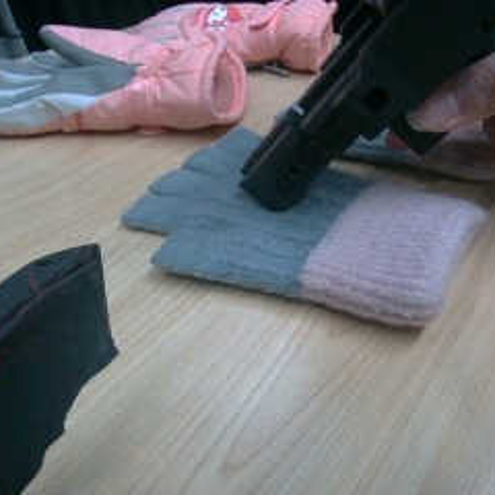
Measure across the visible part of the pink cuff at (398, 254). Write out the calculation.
True size ~ 5.2 cm
Endpoints: (335, 225), (449, 279)
Size in the image = sqrt((449 - 335)**2 + (279 - 225)**2) = 126 px
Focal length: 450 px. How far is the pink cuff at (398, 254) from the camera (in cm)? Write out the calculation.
Depth = focal length * true size / size in the image = 450 * 5.2 / 126 = 18.6 cm
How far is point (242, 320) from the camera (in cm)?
17.2
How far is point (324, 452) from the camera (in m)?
0.131
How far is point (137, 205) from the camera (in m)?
0.227
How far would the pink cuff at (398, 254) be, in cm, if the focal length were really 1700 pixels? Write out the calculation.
Depth = focal length * true size / size in the image = 1700 * 5.2 / 126 = 70.2 cm
